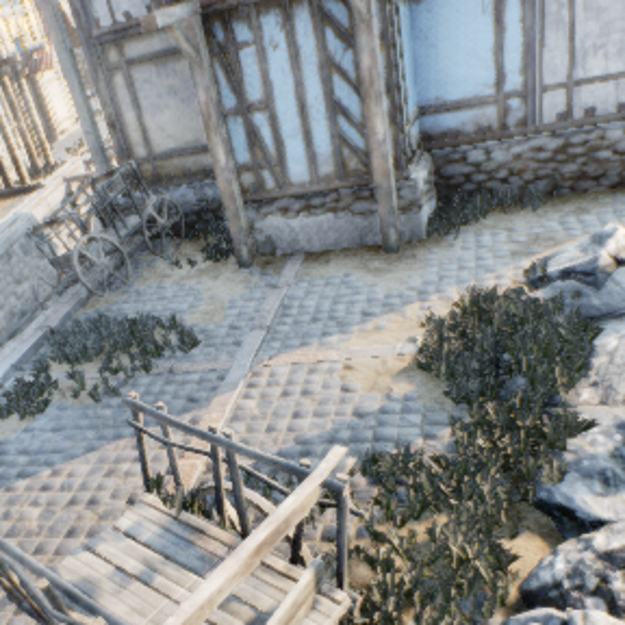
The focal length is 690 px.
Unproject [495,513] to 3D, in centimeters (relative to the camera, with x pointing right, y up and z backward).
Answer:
(147, -165, -561)

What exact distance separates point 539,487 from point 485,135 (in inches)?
320

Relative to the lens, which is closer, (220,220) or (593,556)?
(593,556)

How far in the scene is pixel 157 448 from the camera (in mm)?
7823

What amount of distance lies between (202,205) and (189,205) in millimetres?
290

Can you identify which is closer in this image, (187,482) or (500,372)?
(187,482)

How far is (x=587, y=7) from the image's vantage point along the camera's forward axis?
38.8 feet

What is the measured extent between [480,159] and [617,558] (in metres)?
9.00

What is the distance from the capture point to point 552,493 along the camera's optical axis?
587 cm

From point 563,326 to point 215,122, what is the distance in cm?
657

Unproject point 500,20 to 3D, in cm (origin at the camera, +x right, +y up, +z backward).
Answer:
(277, 429, -1211)

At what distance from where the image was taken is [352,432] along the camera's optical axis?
7.42 m

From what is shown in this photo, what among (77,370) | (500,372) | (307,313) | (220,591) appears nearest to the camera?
(220,591)

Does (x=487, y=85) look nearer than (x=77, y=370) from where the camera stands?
No

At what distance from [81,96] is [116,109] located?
893mm

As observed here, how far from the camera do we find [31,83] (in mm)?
32735

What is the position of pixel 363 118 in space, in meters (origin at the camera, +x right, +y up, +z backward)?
(0.71, 2.87, -11.69)

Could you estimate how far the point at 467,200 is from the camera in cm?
1299

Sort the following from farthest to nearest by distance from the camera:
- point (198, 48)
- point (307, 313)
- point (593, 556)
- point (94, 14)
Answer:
point (94, 14), point (198, 48), point (307, 313), point (593, 556)

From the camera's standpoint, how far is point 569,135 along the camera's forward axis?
1241cm

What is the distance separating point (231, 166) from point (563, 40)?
17.6 ft

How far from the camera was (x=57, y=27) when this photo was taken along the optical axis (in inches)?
570

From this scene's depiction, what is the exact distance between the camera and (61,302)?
13007 millimetres
